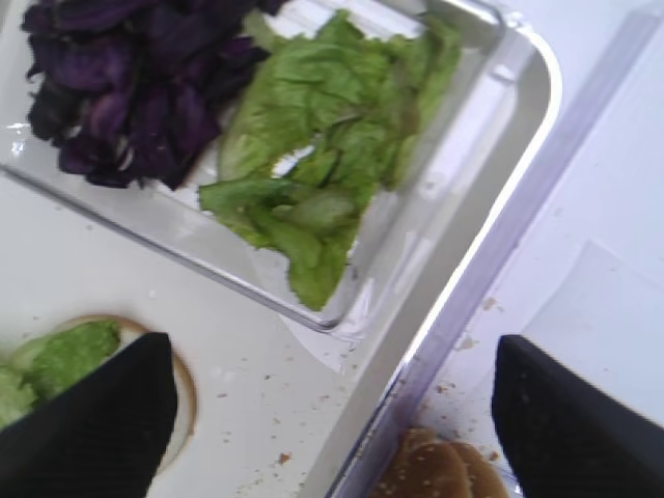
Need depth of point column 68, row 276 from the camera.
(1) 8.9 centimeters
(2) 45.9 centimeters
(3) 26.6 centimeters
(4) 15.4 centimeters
3
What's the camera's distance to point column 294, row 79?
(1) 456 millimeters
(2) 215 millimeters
2
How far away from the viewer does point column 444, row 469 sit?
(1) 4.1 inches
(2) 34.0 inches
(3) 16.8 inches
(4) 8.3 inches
4
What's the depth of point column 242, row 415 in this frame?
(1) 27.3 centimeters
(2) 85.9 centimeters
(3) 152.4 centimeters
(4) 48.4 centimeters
1
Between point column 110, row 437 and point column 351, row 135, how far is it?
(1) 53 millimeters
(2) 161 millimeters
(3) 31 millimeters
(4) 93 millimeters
2
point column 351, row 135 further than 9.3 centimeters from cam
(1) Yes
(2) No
1
